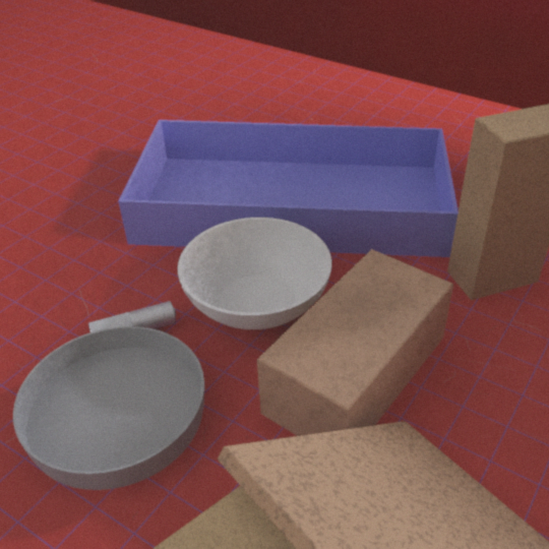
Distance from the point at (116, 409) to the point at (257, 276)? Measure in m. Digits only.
0.128
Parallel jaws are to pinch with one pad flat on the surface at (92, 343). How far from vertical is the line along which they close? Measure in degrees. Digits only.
84
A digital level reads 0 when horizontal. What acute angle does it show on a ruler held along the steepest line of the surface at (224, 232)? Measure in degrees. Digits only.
76
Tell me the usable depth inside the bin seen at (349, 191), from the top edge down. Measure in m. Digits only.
0.035
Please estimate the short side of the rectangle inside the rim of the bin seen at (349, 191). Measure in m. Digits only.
0.113
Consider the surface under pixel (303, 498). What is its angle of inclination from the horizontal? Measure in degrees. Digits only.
36
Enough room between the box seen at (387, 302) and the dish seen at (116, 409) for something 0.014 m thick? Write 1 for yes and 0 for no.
1
